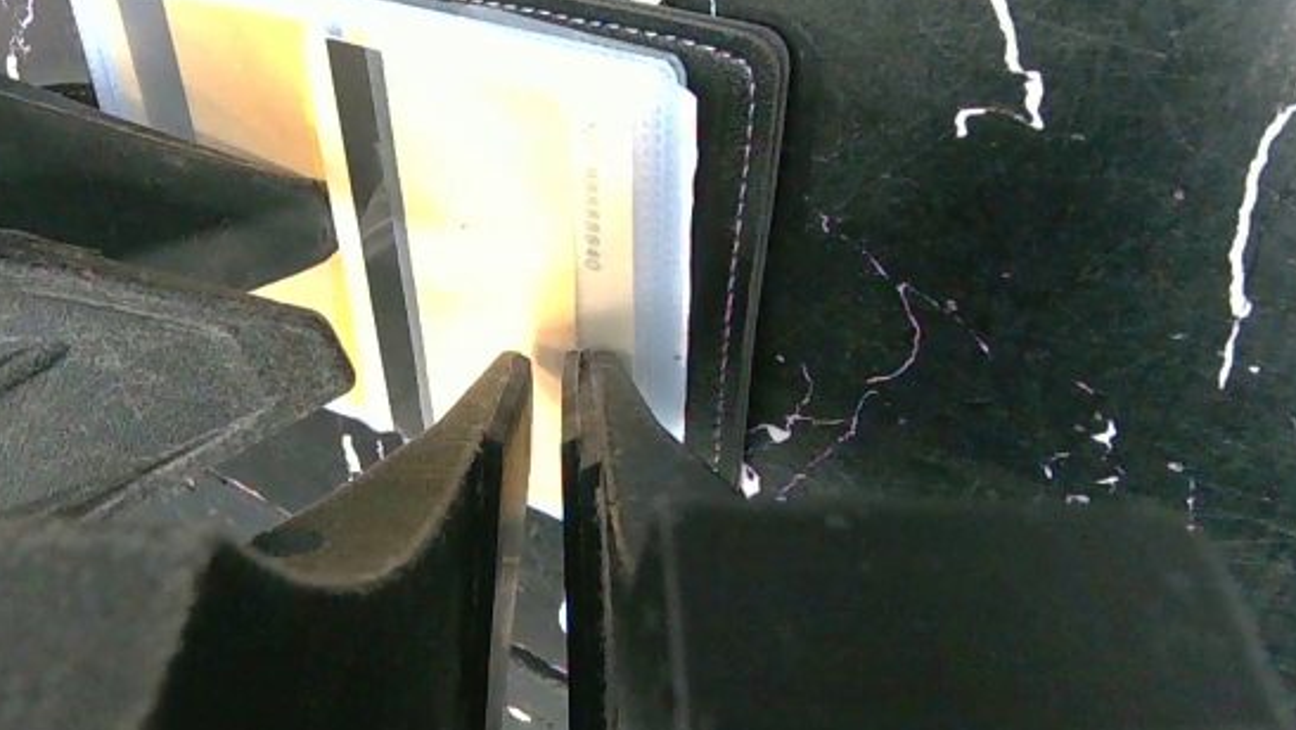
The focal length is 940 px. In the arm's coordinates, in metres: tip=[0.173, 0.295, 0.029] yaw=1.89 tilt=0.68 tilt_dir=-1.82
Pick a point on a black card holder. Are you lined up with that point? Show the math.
Black card holder: at (735, 62)
Spot straight below the gripper: (574, 344)
Error right in the picture ~ 0.021 m
Error up in the picture ~ 0.051 m
Picture right, in the arm's axes = (cos(yaw), sin(yaw)) = (cos(1.89), sin(1.89)) = (-0.314, 0.949)
Picture up, in the arm's axes = (-sin(yaw), cos(yaw)) = (-0.949, -0.314)
Move = error right * picture right + error up * picture up = 0.021 * (-0.314, 0.949) + 0.051 * (-0.949, -0.314) = (-0.055, 0.004) m
Target = tip + move = (0.173, 0.295) + (-0.055, 0.004) = (0.118, 0.299) m
Distance to move = sqrt((-0.055)**2 + 0.004**2) = 0.055 m
Lined up (within 0.02 m)? 0.055 >= 0.02, so no
